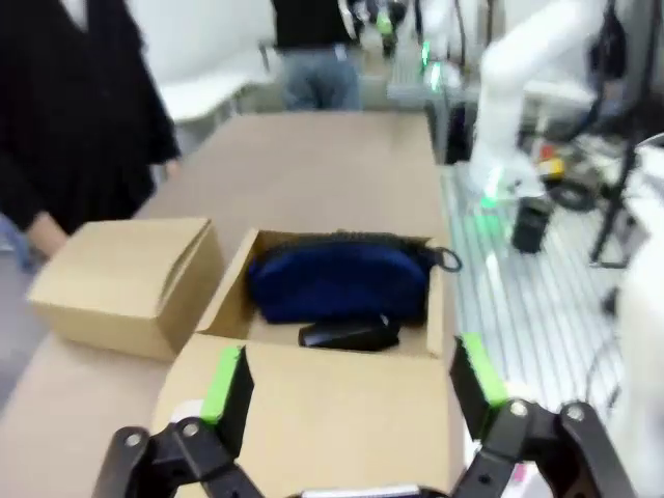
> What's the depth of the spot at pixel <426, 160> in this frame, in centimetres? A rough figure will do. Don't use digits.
seventy-nine centimetres
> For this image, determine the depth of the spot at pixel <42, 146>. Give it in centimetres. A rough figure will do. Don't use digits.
fifty-one centimetres
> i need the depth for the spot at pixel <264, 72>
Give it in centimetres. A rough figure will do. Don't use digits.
two hundred centimetres
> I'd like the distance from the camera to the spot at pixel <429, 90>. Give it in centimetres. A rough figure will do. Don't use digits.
one hundred eighty-four centimetres
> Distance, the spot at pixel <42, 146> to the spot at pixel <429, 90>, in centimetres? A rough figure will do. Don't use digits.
one hundred eighty-one centimetres
